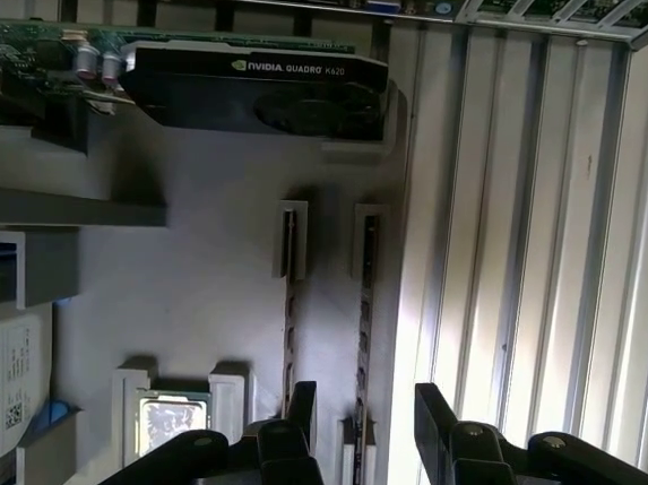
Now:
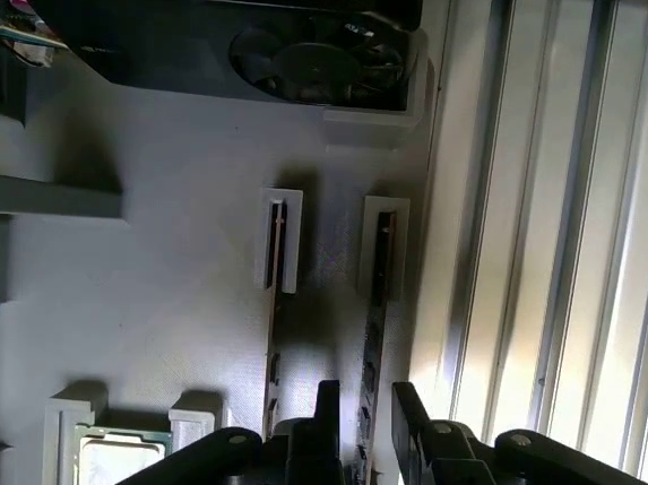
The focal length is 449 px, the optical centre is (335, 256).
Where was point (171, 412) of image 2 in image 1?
[210, 376]
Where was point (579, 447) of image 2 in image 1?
[534, 398]
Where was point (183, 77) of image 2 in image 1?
[217, 120]
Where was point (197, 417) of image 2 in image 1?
[231, 380]
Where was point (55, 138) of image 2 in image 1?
[112, 165]
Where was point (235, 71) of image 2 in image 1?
[256, 116]
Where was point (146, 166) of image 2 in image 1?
[184, 185]
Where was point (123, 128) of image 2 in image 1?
[165, 156]
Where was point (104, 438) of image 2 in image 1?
[158, 398]
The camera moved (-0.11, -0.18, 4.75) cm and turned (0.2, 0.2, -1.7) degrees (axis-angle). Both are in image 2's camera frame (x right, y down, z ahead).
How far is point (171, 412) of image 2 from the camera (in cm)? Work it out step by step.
In image 1: (210, 376)
Lens distortion: small
Corrected for the turn = (210, 376) rotated by (-0.2, -0.2, 1.7) degrees = (205, 374)
Shift in y = 374 - 412 = -38 px
Pixels from centre = 374 - 256 = 118 px
Depth = (focal length * move down - pixels from centre * move ahead) / shift = (449 * (-0.18) - 118 * 4.75) / (-38) = (-80.82 - 560.5) / (-38) = -641.32 / (-38) = 16.9 cm
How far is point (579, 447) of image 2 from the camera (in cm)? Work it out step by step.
In image 1: (534, 398)
Lens distortion: small
Corrected for the turn = (534, 398) rotated by (-0.2, -0.2, 1.7) degrees = (528, 405)
Shift in x = 528 - 579 = -51 px
Pixels from centre = 528 - 335 = 193 px
Depth = (focal length * move right - pixels from centre * move ahead) / shift = (449 * (-0.11) - 193 * 4.75) / (-51) = (-49.39 - 916.75) / (-51) = -966.14 / (-51) = 18.9 cm
